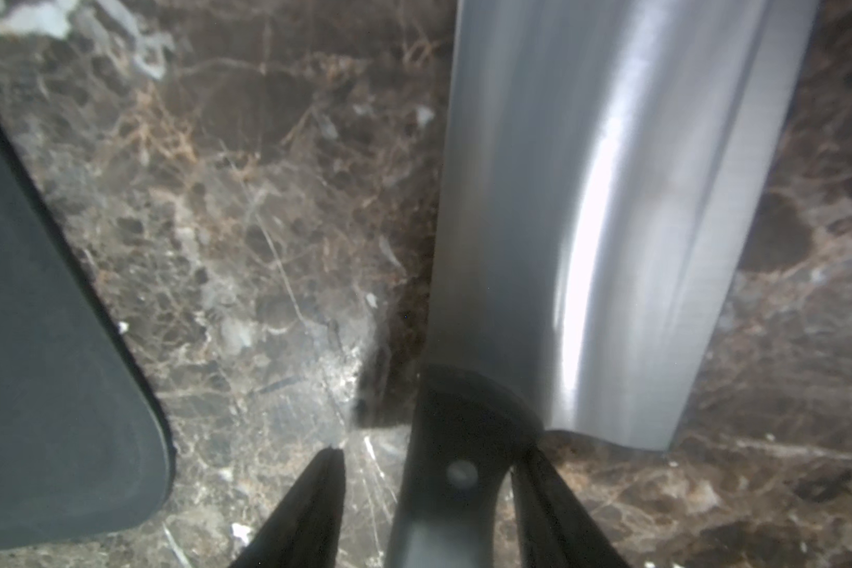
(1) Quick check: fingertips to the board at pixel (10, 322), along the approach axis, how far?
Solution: 20mm
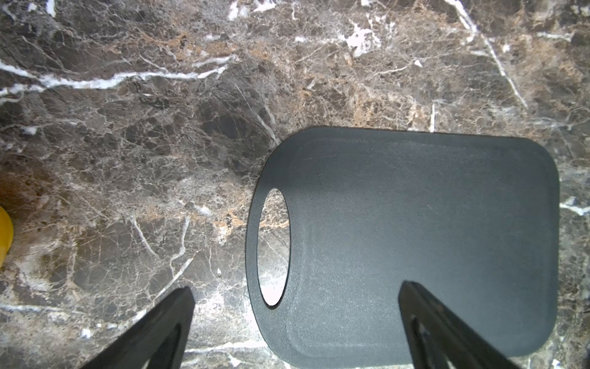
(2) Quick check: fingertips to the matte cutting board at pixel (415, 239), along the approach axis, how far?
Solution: 94mm
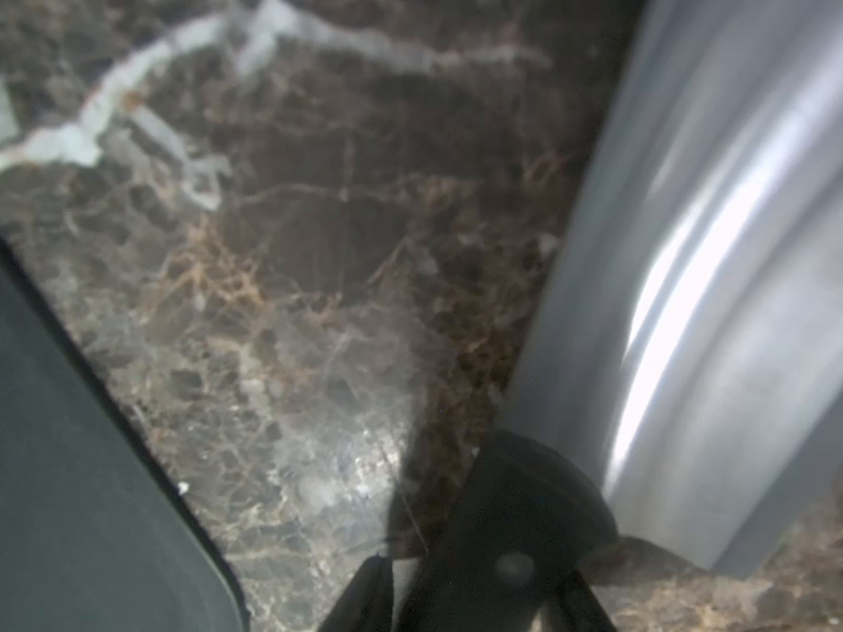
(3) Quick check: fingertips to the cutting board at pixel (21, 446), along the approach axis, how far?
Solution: 11mm
